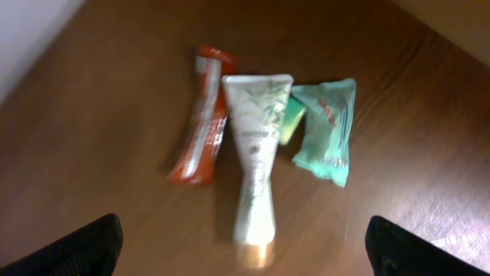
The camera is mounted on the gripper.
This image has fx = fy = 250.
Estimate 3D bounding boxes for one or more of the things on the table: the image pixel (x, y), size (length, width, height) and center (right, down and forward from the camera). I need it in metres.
1. white tube: [256, 104], [0.210, 0.074, 0.062], [0.012, 0.035, 0.290] m
2. teal plastic packet: [324, 151], [0.127, 0.073, 0.048], [0.091, -0.009, 0.296] m
3. red snack wrapper: [195, 167], [0.170, 0.050, 0.035], [-0.048, -0.026, 0.312] m

